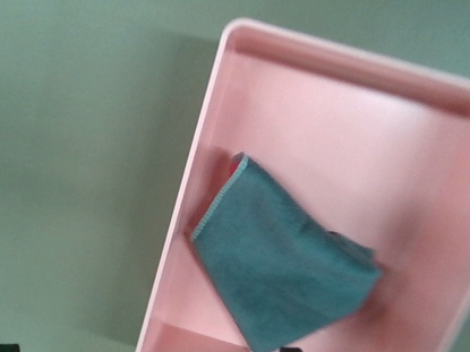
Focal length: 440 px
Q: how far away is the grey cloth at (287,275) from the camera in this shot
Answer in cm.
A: 43.1 cm
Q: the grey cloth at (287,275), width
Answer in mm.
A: 166 mm
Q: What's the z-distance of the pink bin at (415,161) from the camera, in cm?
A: 40.7 cm
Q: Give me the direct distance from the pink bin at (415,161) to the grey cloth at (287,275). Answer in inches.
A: 6.3 in
